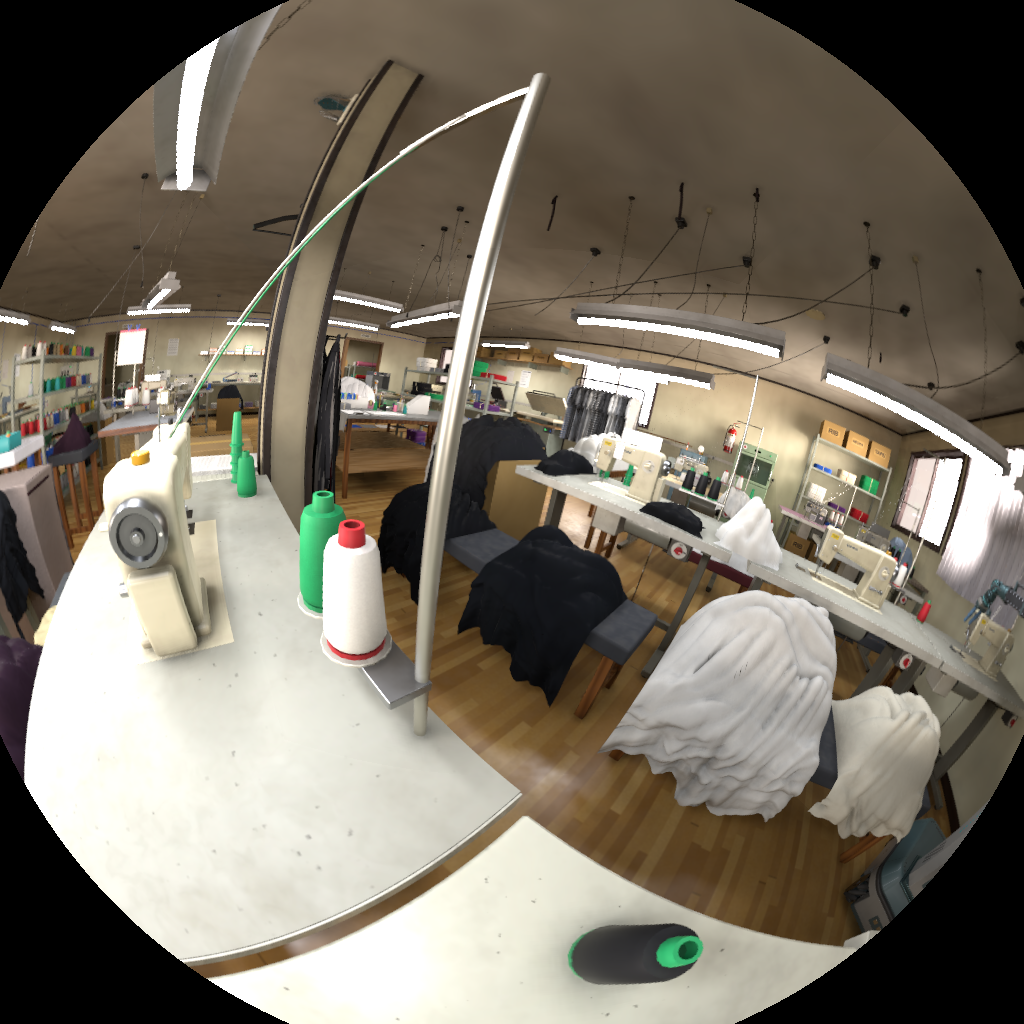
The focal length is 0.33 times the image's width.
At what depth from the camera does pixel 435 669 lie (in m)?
1.273

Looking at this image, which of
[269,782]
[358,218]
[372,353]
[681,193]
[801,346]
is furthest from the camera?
[372,353]

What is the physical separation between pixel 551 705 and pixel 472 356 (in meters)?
1.357

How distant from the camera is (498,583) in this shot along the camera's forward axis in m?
1.235

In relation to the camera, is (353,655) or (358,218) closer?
(353,655)

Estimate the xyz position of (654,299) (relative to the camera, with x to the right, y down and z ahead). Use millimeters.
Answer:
(1474, -2198, 2783)

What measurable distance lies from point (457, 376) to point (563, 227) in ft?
8.684

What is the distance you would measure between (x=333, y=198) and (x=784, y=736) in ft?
6.891

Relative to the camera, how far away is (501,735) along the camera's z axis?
3.366ft

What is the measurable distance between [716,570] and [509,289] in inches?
152.73

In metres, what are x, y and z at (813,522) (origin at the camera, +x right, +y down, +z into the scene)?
(3.499, 0.122, 2.798)

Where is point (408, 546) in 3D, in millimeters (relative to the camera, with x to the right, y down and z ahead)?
(-522, 174, 1638)

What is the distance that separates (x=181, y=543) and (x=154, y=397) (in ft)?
28.604

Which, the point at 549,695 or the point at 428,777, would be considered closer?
the point at 428,777

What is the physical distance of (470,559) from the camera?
140.9 cm

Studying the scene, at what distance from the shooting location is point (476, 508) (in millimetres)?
1663

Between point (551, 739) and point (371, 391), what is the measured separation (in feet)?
12.644

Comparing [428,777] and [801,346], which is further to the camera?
[801,346]

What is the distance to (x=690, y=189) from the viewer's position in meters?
0.989

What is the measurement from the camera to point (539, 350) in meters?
6.424

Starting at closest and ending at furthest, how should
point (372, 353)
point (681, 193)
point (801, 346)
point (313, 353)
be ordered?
point (313, 353) → point (681, 193) → point (801, 346) → point (372, 353)

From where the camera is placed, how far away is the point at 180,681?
221 millimetres

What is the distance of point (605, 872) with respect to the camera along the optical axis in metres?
0.166
